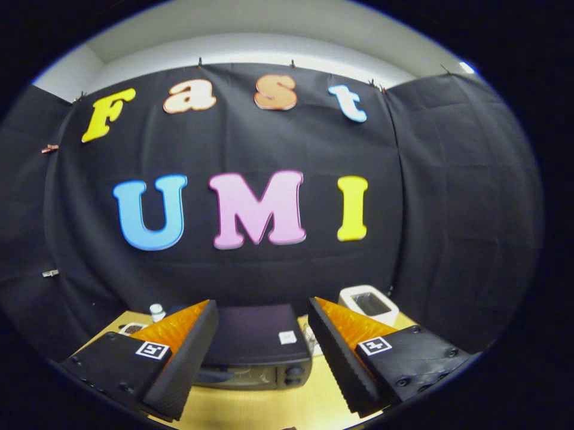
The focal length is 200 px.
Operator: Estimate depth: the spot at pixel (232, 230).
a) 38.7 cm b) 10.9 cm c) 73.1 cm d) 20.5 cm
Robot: c)
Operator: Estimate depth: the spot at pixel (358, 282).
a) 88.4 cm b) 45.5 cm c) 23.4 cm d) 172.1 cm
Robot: a)
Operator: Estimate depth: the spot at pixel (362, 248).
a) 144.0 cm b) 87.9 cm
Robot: b)
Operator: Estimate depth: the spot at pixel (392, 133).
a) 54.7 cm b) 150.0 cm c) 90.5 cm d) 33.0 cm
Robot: c)
